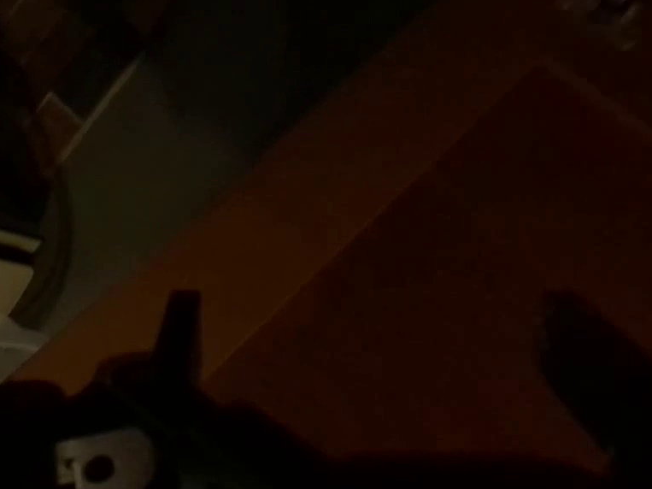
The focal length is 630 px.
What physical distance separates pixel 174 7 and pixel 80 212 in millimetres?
209

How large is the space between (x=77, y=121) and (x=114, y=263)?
143mm

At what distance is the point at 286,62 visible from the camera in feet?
1.71

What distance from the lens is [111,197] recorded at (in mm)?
571

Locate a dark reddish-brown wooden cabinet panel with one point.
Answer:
(467, 266)

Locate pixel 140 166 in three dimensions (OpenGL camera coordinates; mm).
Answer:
(-171, 72, -564)

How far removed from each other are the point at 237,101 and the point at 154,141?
0.09m

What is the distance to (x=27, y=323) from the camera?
0.57 metres

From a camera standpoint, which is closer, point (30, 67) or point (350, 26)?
point (350, 26)

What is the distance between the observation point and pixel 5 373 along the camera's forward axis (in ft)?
1.57

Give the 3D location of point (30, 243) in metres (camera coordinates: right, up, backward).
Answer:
(-0.263, 0.001, -0.531)

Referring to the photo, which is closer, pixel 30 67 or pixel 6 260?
pixel 6 260

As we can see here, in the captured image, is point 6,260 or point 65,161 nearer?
point 6,260

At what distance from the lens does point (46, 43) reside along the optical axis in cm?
59.1

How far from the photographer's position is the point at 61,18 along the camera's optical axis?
588 millimetres

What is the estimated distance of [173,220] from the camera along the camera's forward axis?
0.55 m

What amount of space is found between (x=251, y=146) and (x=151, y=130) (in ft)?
0.34

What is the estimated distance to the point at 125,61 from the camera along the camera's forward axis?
1.872ft
